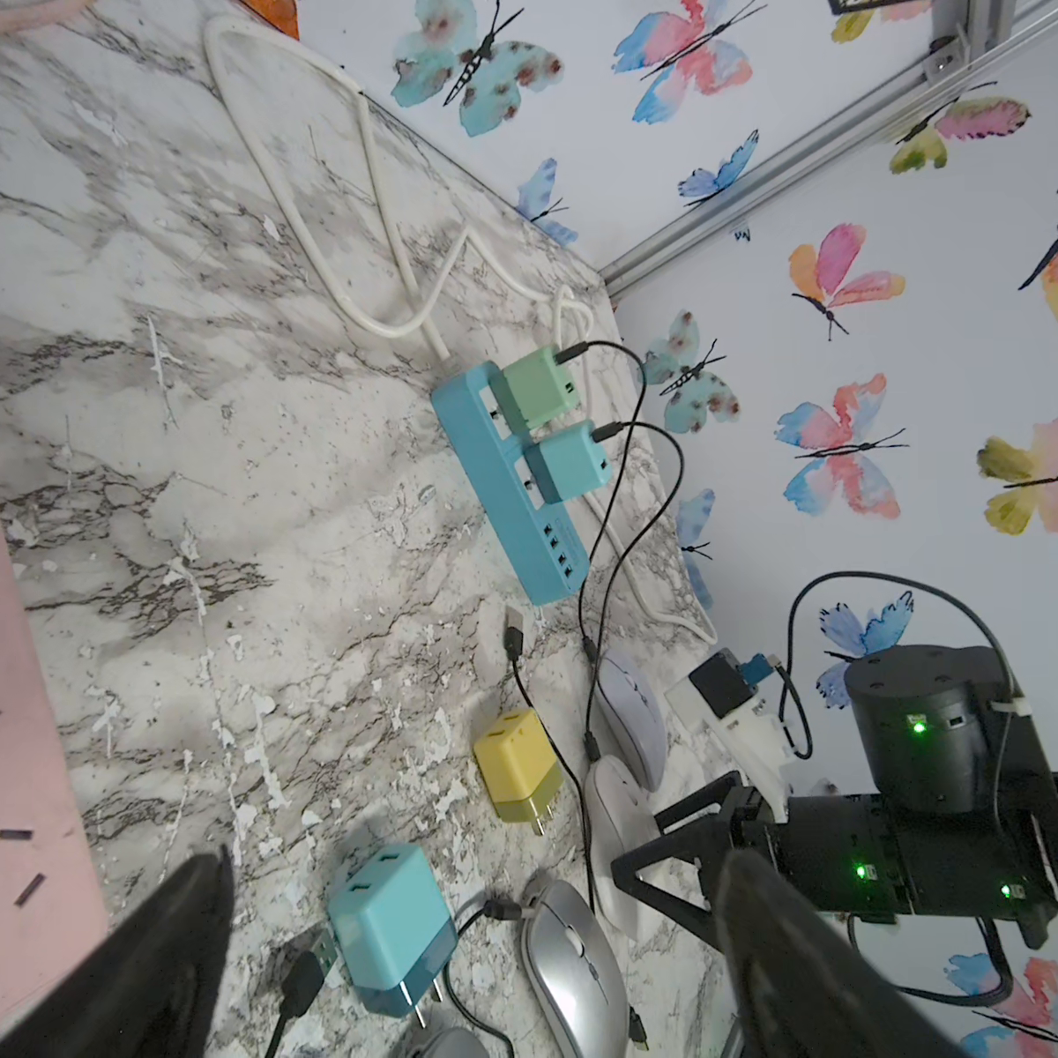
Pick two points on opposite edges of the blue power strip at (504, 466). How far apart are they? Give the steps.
Physical span: about 15.5 cm
Opposite edges: (461, 376), (566, 597)
Apparent span = sqrt((566 - 461)^2 + (597 - 376)^2) = 245 px
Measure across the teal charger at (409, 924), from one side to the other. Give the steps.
Physical span: about 4.5 cm
Opposite edges: (342, 954), (448, 908)
Apparent span = sqrt((448 - 342)^2 + (954 - 908)^2) = 116 px
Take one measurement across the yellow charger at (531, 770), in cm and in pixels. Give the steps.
Physical span: about 4.4 cm
Opposite edges: (485, 787), (557, 762)
Apparent span = sqrt((557 - 485)^2 + (787 - 762)^2) = 76 px
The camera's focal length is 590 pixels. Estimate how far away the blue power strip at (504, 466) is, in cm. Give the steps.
Depth = focal length * physical span / apparent span = 590 * 15.5 / 245 = 37.3 cm
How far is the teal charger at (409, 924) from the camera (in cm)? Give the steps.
Depth = focal length * physical span / apparent span = 590 * 4.5 / 116 = 22.9 cm
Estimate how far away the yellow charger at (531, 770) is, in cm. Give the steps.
Depth = focal length * physical span / apparent span = 590 * 4.4 / 76 = 34.2 cm
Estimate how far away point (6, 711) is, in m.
0.156
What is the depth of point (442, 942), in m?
0.245
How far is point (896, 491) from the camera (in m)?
0.639
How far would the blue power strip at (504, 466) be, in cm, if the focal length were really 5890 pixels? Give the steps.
Depth = focal length * physical span / apparent span = 5890 * 15.5 / 245 = 372.6 cm
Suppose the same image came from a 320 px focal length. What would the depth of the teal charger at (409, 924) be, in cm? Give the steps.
Depth = focal length * physical span / apparent span = 320 * 4.5 / 116 = 12.4 cm
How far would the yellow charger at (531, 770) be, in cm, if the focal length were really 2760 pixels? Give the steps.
Depth = focal length * physical span / apparent span = 2760 * 4.4 / 76 = 159.8 cm
